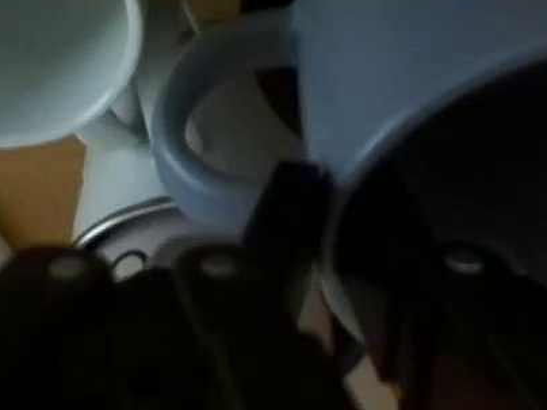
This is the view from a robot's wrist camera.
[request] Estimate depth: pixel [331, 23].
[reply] 164 millimeters
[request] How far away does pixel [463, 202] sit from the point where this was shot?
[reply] 214 millimeters
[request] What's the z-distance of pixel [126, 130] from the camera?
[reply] 270 millimeters
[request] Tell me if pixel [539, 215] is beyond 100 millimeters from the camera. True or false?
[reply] true
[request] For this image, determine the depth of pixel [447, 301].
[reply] 117 millimeters
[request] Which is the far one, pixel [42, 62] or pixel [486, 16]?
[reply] pixel [42, 62]
